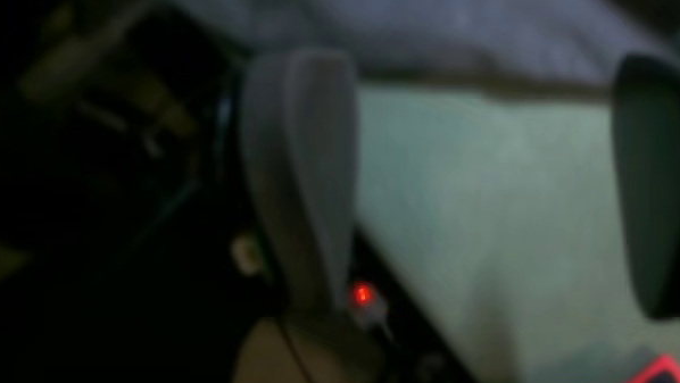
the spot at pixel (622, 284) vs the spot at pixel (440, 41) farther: spot at pixel (440, 41)
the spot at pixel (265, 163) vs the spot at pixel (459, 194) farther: spot at pixel (459, 194)
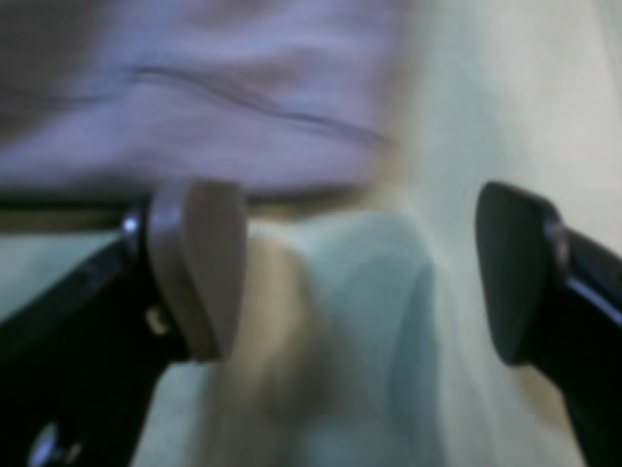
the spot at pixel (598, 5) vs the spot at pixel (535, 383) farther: spot at pixel (598, 5)
